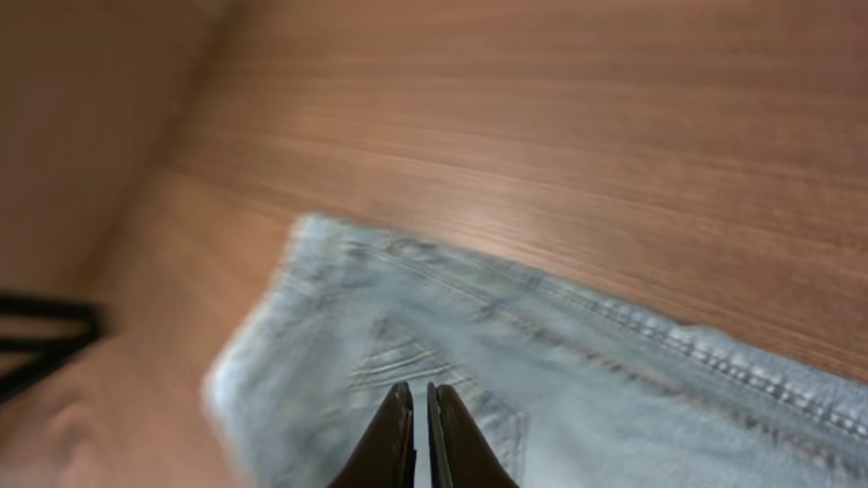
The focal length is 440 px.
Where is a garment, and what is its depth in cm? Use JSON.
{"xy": [619, 399], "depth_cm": 21.5}
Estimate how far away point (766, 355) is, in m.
0.19
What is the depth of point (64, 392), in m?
0.56
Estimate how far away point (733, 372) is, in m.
0.19
